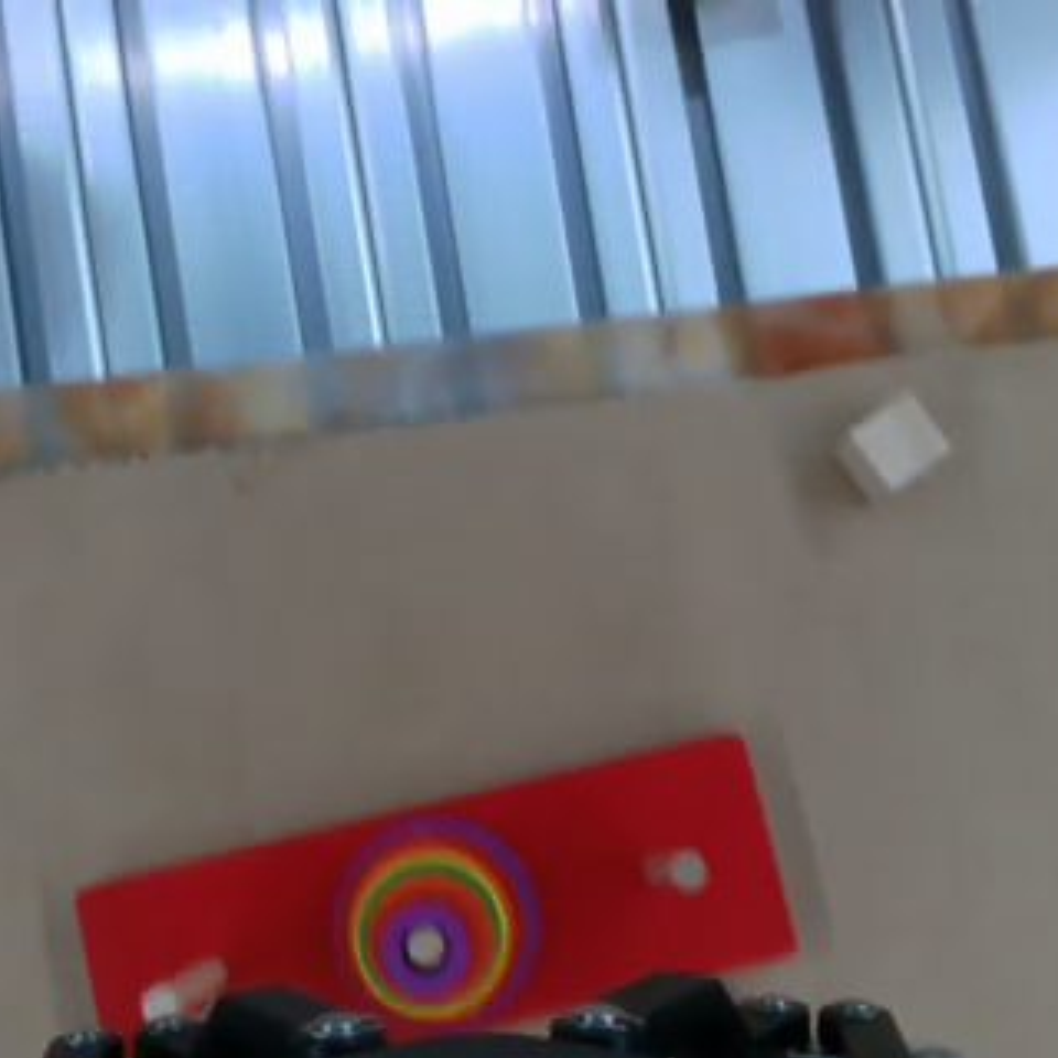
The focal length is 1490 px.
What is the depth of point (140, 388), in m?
0.420
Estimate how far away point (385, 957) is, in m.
0.329
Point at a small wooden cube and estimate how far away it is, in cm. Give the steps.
Location: (897, 444)
Edges: (854, 474), (930, 421)
Span in pixels = sqrt((930 - 854)^2 + (474 - 421)^2) = 93 px
Real span ≈ 2.3 cm
Depth = focal length * real span / span in pixels = 1490 * 2.3 / 93 = 36.8 cm
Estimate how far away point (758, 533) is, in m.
0.409
